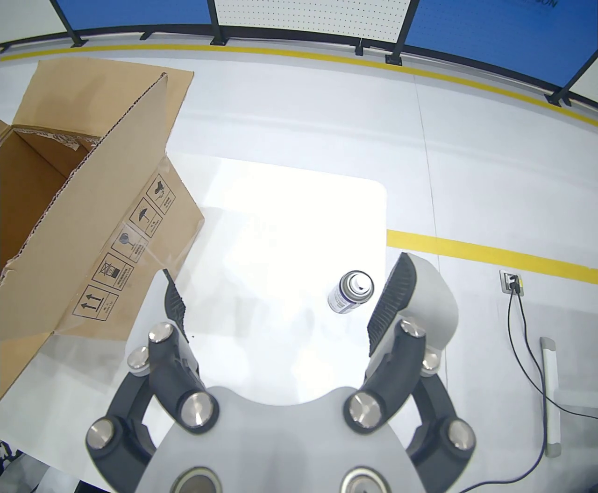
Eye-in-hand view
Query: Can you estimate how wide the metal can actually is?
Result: 4.0 cm.
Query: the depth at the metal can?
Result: 27.9 cm.
